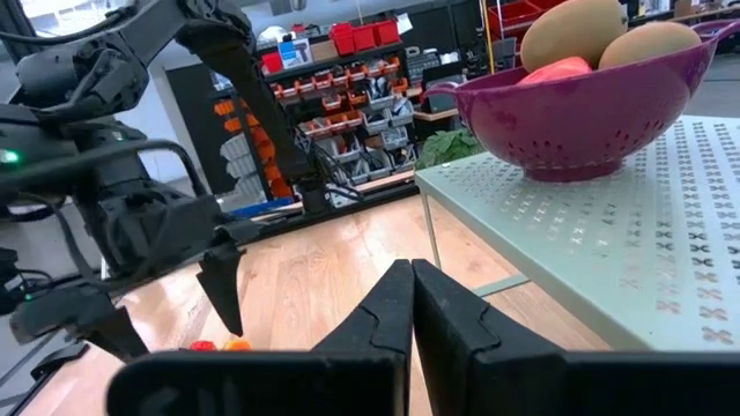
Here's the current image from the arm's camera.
How far is the purple colander at (577, 108) from me, looking through this camera, in inches? A rough figure will do. Tell me briefly. About 8 inches from the camera.
Estimate the camera's range to the stand at (648, 231). (Unit: inches) A rough figure will do. Tell me briefly. It's about 7 inches away.
which is deeper the surface at (294, 342) or the surface at (591, 191)
Tell me briefly. Probably the surface at (294, 342).
Okay, the surface at (652, 269) versus the surface at (174, 102): which one's closer to the camera? Tell me briefly. It's the surface at (652, 269).
Estimate the camera's range to the surface at (281, 244). (Unit: inches) A rough figure will do. Tell me briefly. Looks like 27 inches.
How far into the scene is the surface at (704, 194), counting from the camera, in inches? A rough figure will do. Tell me briefly. It's about 8 inches away.
depth from camera for the surface at (500, 20)
(Unit: inches) A rough figure will do. Tell me briefly. It's about 161 inches away.
Give an estimate of the distance between the stand at (648, 231) and the surface at (174, 102). (Unit: inches) A rough figure will do. Tell me briefly. It comes to 173 inches.
